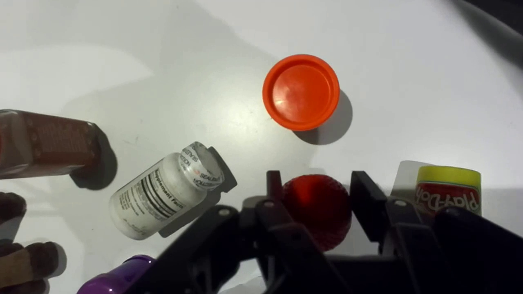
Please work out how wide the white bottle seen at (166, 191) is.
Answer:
4.2 centimetres
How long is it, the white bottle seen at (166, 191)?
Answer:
8.8 centimetres
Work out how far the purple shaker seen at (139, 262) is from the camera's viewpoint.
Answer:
25.6 centimetres
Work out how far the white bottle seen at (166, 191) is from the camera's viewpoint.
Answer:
21.7 centimetres
